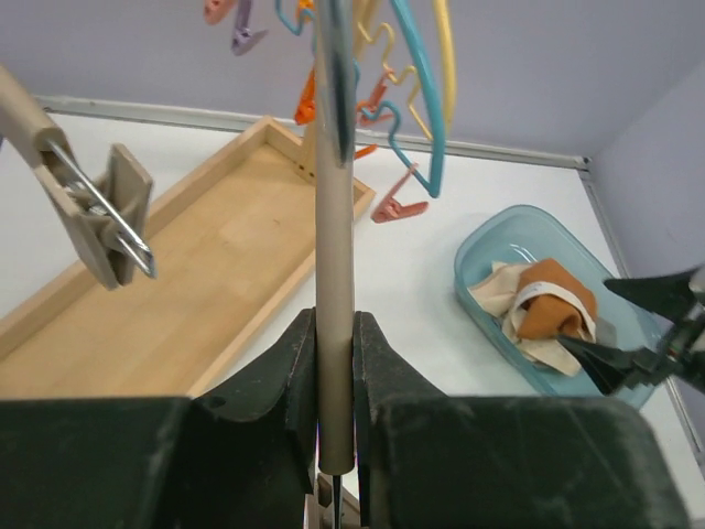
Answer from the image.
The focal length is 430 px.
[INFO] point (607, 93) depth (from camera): 84.9cm
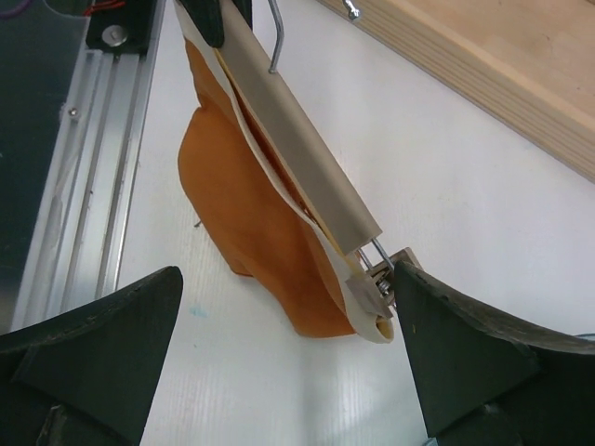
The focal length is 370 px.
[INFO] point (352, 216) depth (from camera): 16.7cm
